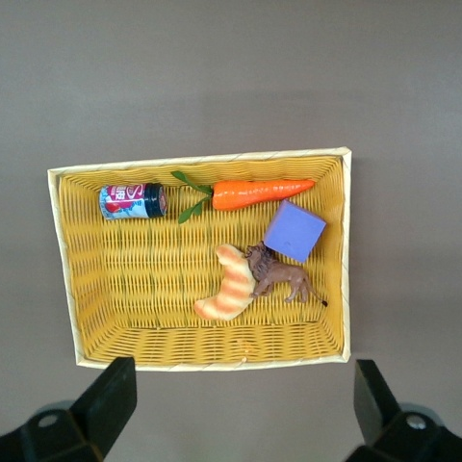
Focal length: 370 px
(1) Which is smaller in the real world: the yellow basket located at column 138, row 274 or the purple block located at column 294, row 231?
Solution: The purple block.
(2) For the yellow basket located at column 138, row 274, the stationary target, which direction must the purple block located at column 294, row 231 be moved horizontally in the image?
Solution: Left.
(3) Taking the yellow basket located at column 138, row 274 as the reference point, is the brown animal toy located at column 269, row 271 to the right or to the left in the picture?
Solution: Right.
